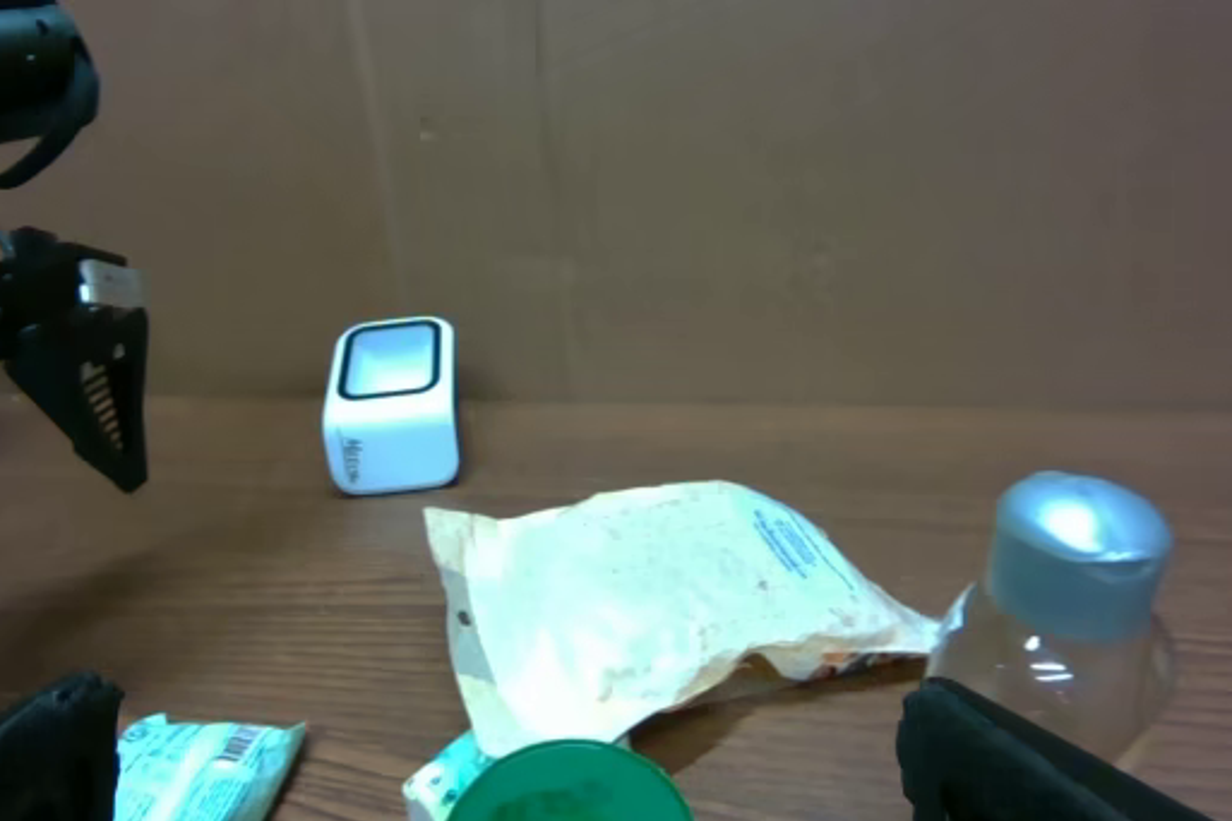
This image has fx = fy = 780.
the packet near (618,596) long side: 7 in
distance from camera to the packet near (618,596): 13 in
